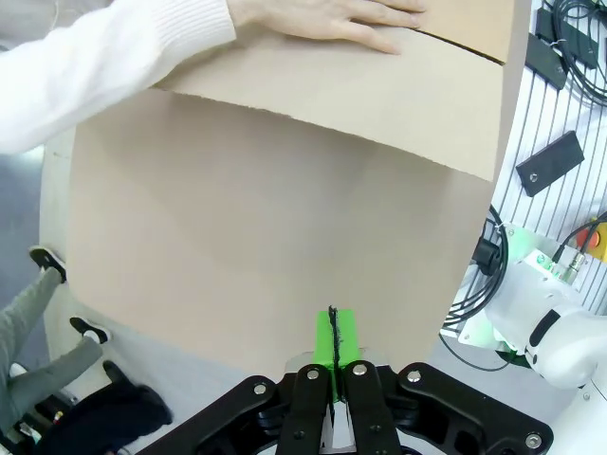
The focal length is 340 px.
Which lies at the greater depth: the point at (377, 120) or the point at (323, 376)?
the point at (377, 120)
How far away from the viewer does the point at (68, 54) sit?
7.3 in
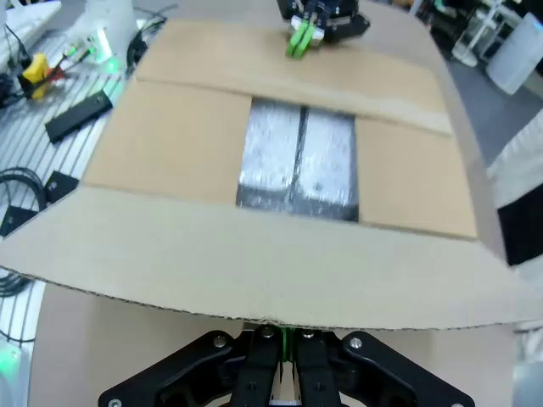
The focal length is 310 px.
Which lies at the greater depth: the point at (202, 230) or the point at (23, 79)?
the point at (23, 79)
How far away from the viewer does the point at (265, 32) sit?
12.8 in
